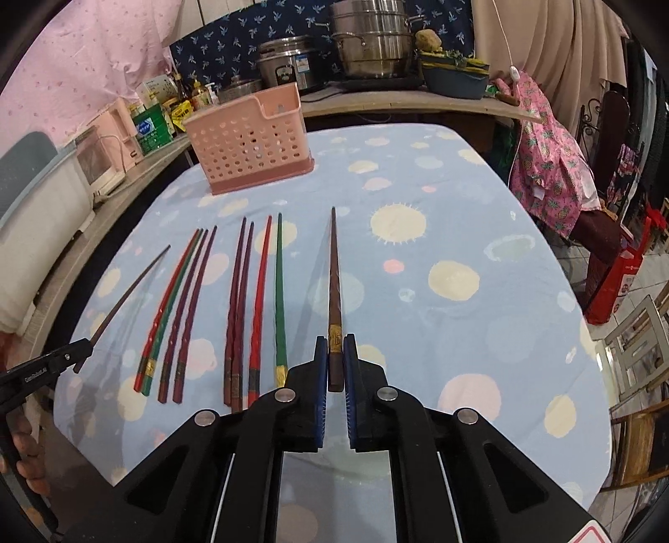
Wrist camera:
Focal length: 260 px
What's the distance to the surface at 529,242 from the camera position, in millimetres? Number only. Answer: 222
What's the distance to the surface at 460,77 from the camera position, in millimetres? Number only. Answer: 517
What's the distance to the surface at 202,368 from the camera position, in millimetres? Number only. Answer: 196
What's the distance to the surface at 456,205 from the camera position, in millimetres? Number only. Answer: 275
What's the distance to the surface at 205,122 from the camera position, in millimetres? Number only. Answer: 300
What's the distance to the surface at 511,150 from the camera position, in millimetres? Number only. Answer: 669
